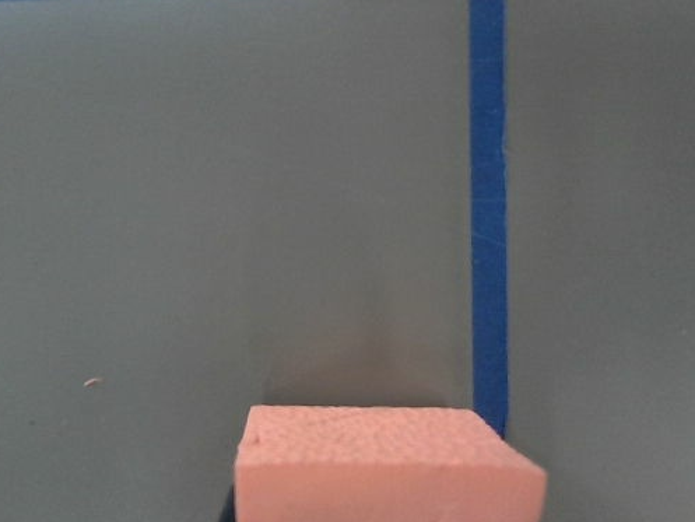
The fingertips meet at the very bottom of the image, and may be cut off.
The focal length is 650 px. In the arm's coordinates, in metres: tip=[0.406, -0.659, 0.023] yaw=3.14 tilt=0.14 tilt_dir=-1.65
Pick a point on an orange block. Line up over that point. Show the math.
Orange block: pixel (378, 511)
Spot straight below the gripper: (368, 515)
Error right in the picture: about -0.001 m
Error up in the picture: about 0.014 m
Picture right, in the arm's axes = (cos(yaw), sin(yaw)) = (cos(3.14), sin(3.14)) = (-1.000, 0.002)
Picture up, in the arm's axes = (-sin(yaw), cos(yaw)) = (-0.002, -1.000)
Move = error right * picture right + error up * picture up = -0.001 * (-1.000, 0.002) + 0.014 * (-0.002, -1.000) = (0.001, -0.014) m
Goal = tip + move = (0.406, -0.659) + (0.001, -0.014) = (0.407, -0.673) m
Distance to move = sqrt(0.001^2 + (-0.014)^2) = 0.014 m
Lined up before the move (within 0.02 m)? 0.014 < 0.02, so yes
